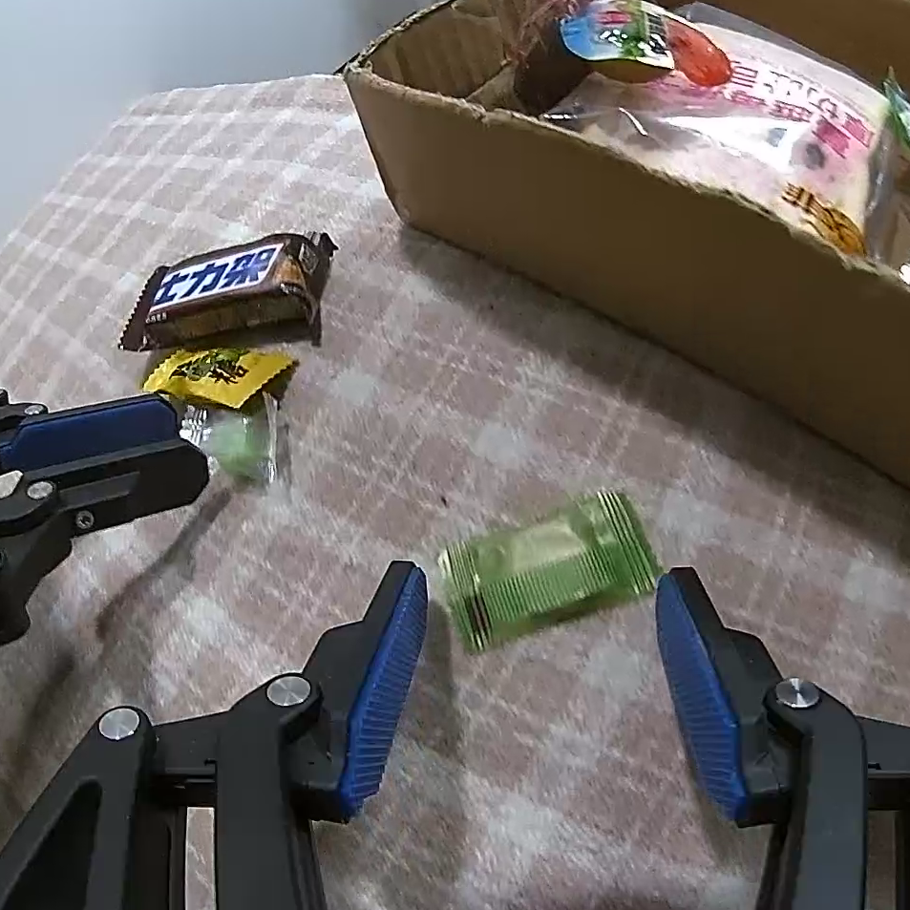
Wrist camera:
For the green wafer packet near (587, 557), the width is 2.2 cm.
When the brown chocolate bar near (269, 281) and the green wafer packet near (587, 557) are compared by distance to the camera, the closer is the green wafer packet.
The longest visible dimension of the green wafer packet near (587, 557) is 4.7 cm.
